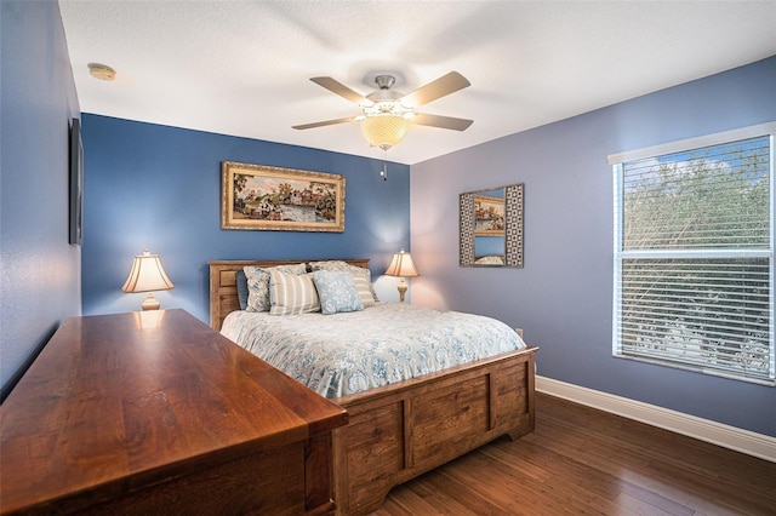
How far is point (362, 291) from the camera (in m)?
3.867
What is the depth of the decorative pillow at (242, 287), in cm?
364.1
